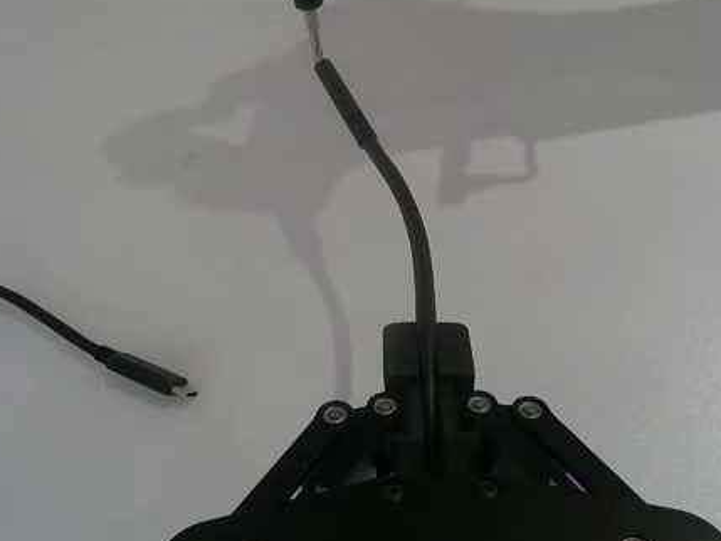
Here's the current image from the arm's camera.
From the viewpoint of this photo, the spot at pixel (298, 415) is 9.1 inches away.
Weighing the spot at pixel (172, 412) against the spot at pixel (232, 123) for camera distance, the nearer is the spot at pixel (172, 412).
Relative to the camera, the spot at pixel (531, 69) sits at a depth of 11.4 inches.
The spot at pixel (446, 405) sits 6.0 inches from the camera.
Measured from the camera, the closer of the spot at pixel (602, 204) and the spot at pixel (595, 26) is the spot at pixel (602, 204).
